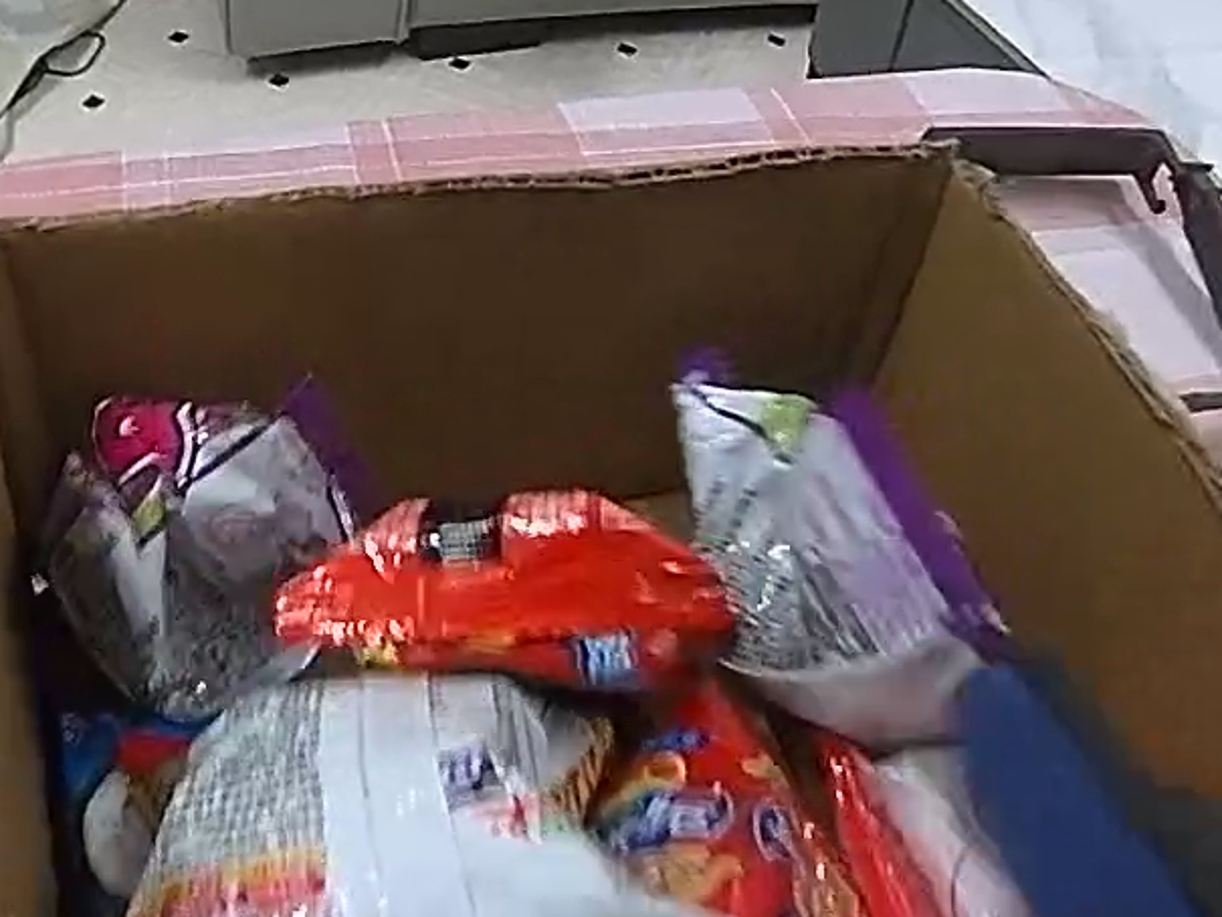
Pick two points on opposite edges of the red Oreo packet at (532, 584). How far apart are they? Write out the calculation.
Real size ~ 7.9 cm
Edge pixels: (318, 562), (730, 606)
Apparent size = sqrt((730 - 318)**2 + (606 - 562)**2) = 414 px
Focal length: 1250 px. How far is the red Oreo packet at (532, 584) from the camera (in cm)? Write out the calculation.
Distance = focal length * real size / apparent size = 1250 * 7.9 / 414 = 23.9 cm
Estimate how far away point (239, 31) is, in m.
1.730
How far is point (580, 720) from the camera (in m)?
0.238
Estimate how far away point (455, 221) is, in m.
0.281
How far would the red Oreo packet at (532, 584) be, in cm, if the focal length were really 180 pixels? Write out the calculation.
Distance = focal length * real size / apparent size = 180 * 7.9 / 414 = 3.4 cm
